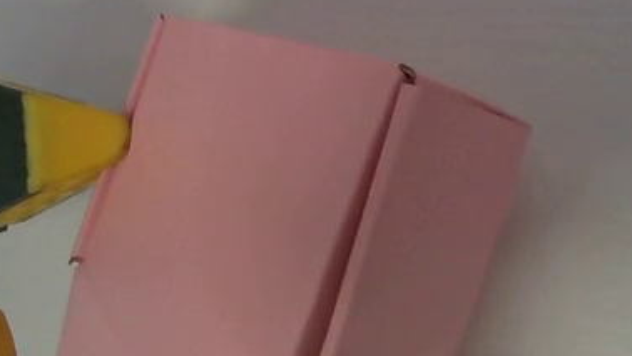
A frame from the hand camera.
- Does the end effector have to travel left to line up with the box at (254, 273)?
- yes
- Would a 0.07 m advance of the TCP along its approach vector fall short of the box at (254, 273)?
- no
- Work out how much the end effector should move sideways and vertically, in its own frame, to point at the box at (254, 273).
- left by 0.020 m, down by 0.030 m
